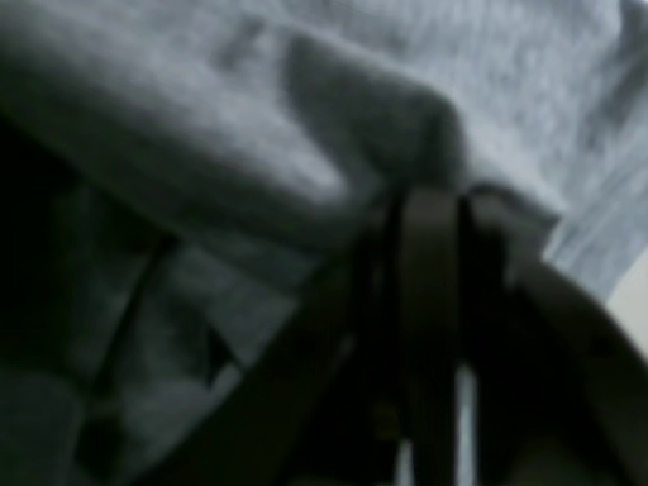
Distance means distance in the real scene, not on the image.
From the point at (419,38) to the point at (103,422) it is 11.7 cm.
The distance from the point at (48,227) to the point at (114,218) is 1.3 cm.
The camera is separated from the point at (114,218) by 16.0 cm.
The distance from the camera to the point at (105,322) comes out to 16.1 cm.
The picture puts the point at (48,227) at a depth of 16.1 cm.
distance from the point at (44,290) to the point at (105,322) is roughly 1.4 cm
Seen from the camera, the point at (95,347) lies at a depth of 16.1 cm.
The point at (419,38) is at a depth of 17.7 cm.
